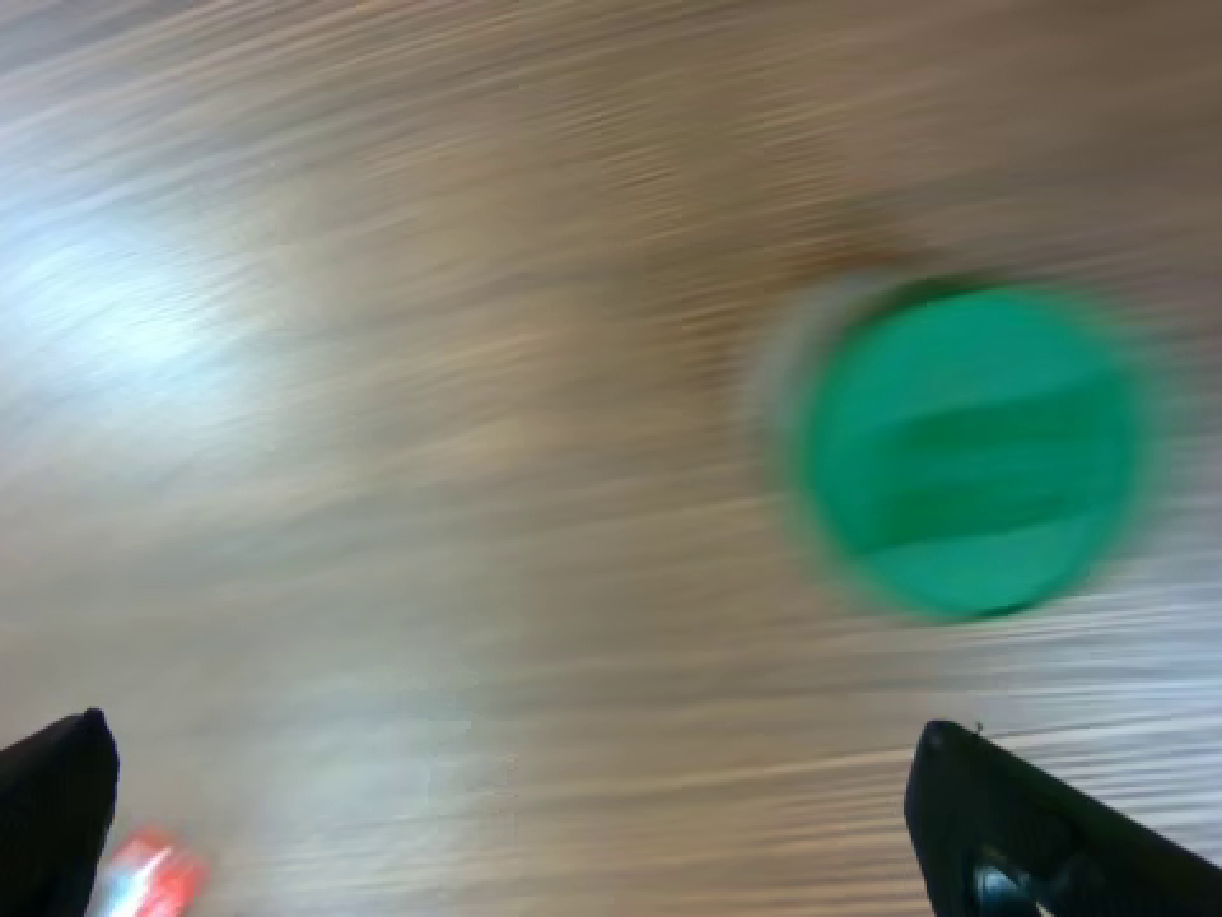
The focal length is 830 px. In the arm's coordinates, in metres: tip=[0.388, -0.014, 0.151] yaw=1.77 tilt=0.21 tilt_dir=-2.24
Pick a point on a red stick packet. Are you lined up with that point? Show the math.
Red stick packet: pixel (143, 874)
Spot straight below the gripper: (586, 429)
Gap right in the picture ≈ -0.174 m
Gap up in the picture ≈ -0.193 m
Picture right, in the arm's axes = (cos(yaw), sin(yaw)) = (cos(1.77), sin(1.77)) = (-0.198, 0.980)
Picture up, in the arm's axes = (-sin(yaw), cos(yaw)) = (-0.980, -0.198)
Move = gap right × picture right + gap up × picture up = -0.174 × (-0.198, 0.980) + (-0.193) × (-0.980, -0.198) = (0.224, -0.132) m
Goal = tip + move = (0.388, -0.014) + (0.224, -0.132) = (0.612, -0.146) m
Length of the move = √(0.224² + (-0.132)²) = 0.260 m
Lined up (within 0.02 m)? 0.260 ≥ 0.02, so no
